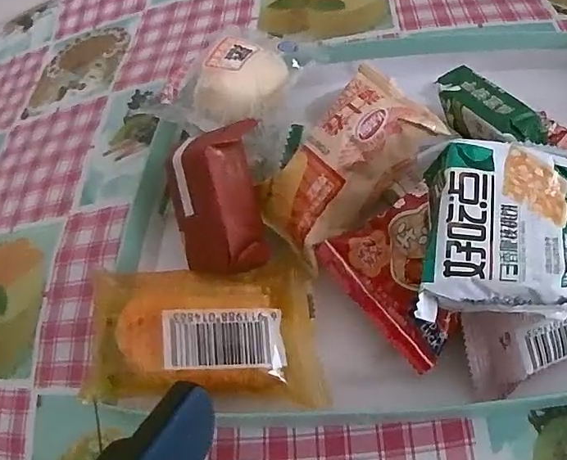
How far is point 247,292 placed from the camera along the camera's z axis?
21.6 cm

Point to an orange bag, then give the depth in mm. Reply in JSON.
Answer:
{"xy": [353, 153], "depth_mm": 227}

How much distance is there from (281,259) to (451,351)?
90 mm

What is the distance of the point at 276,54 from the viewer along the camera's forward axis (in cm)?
28.9

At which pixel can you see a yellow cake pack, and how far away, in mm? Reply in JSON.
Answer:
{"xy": [201, 337], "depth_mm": 208}

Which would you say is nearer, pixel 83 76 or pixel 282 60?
pixel 282 60

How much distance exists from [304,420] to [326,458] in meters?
0.020

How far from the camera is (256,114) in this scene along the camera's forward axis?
0.282m

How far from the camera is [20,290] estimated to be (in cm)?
31.7

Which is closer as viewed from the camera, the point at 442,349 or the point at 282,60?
the point at 442,349

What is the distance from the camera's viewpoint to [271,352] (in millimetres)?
208

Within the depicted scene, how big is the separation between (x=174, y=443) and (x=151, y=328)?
0.123m

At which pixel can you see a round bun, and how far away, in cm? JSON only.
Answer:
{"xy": [238, 83], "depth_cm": 27.4}

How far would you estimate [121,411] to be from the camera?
0.813 feet

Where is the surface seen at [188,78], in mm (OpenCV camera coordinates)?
(-57, -85, 277)

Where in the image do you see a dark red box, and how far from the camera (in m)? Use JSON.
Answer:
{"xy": [218, 198], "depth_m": 0.235}

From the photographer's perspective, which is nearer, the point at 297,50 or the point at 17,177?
the point at 297,50

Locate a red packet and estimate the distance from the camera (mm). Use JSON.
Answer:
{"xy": [386, 276], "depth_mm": 220}

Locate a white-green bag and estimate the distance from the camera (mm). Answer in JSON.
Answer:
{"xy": [501, 235], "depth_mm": 163}

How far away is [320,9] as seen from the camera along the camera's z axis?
1.319 feet

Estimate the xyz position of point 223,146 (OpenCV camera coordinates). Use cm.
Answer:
(-3.0, -3.9, 23.9)

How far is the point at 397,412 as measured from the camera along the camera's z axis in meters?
0.193
